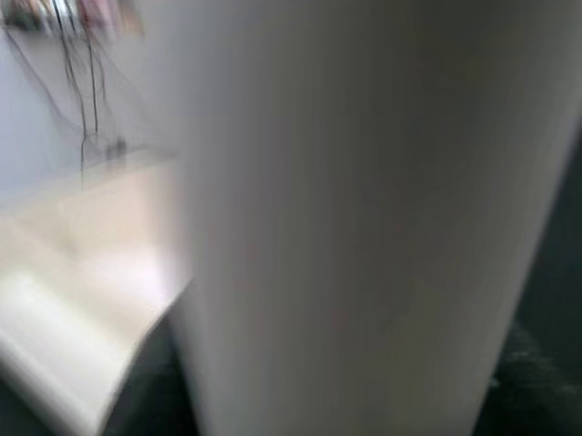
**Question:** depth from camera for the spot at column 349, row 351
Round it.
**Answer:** 2 inches

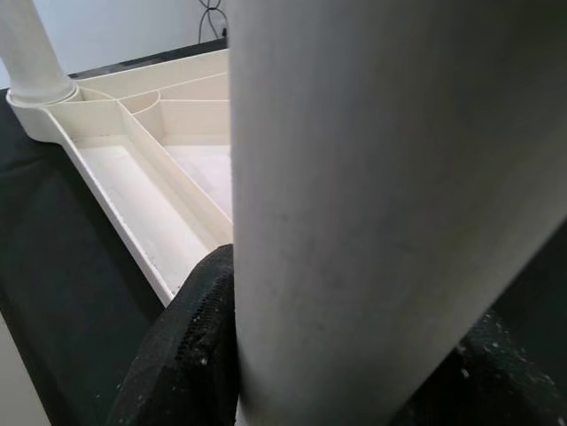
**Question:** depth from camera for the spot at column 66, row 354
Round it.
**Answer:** 8 inches

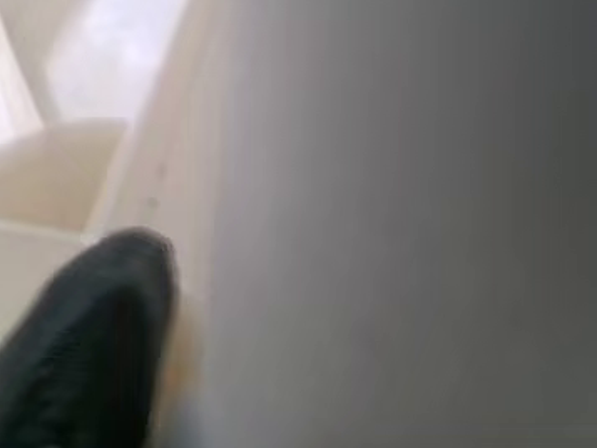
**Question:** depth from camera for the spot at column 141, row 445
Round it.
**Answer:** 3 inches

